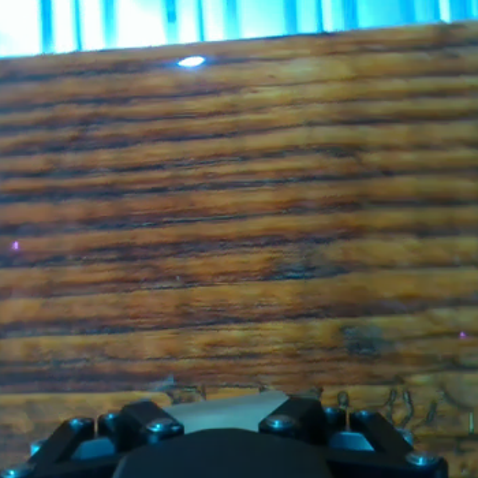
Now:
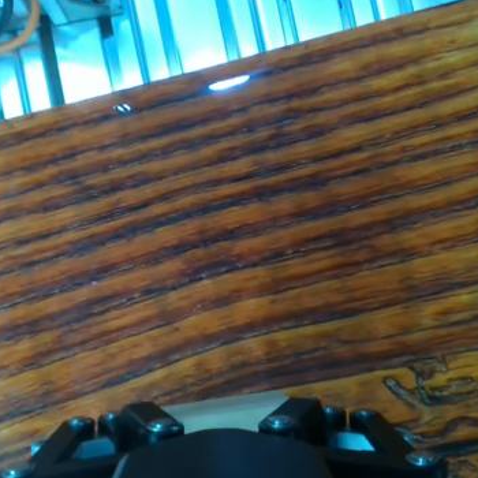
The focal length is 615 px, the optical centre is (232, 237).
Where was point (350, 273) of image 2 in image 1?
[127, 290]
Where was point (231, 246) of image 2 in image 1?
[11, 242]
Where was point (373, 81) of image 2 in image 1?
[187, 101]
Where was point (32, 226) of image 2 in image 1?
out of view
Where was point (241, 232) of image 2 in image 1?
[23, 230]
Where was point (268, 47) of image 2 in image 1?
[85, 47]
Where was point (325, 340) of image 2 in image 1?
[89, 353]
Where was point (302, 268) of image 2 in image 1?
[79, 277]
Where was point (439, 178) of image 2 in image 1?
[234, 210]
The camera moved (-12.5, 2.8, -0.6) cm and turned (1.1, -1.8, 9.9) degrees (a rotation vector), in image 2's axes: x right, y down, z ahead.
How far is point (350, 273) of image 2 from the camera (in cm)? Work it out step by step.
In image 1: (127, 290)
Lens distortion: small
Corrected for the turn = (127, 290) rotated by (-1.1, 1.8, -9.9) degrees = (158, 317)
Disparity in x = 158 − 350 = -192 px
Pixels from centre = 158 − 232 = -74 px
Depth = (focal length × move right − pixels from centre × move ahead) / disparity = (615 × (-12.5) − (-74) × (-0.6)) / (-192) = (-7687.5 − 44.4) / (-192) = -7731.9 / (-192) = 40.3 cm
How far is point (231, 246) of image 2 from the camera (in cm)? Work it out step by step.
In image 1: (11, 242)
Lens distortion: small
Corrected for the turn = (11, 242) rotated by (-1.1, 1.8, -9.9) degrees = (37, 290)
Disparity in x = 37 − 231 = -194 px
Pixels from centre = 37 − 232 = -195 px
Depth = (focal length × move right − pixels from centre × move ahead) / disparity = (615 × (-12.5) − (-195) × (-0.6)) / (-194) = (-7687.5 − 117) / (-194) = -7804.5 / (-194) = 40.2 cm
